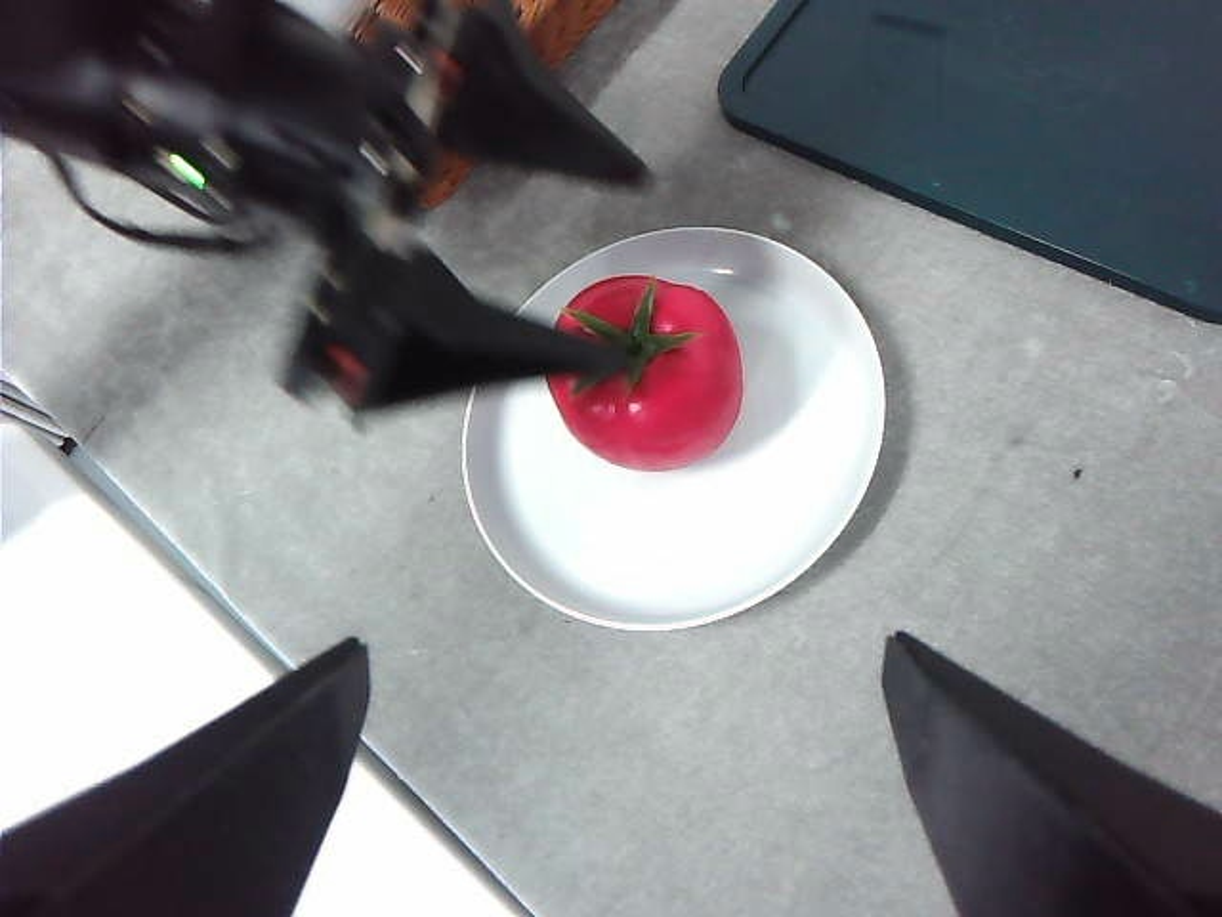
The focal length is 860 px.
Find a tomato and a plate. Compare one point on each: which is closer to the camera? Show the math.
Tomato: pixel (652, 375), depth ≈ 31.7 cm
Plate: pixel (766, 518), depth ≈ 35.2 cm
Compare the depths: 31.7 < 35.2
Closer to the camera: tomato
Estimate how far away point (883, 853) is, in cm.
30.0
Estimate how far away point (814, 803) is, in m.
0.31
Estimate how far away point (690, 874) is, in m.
0.32
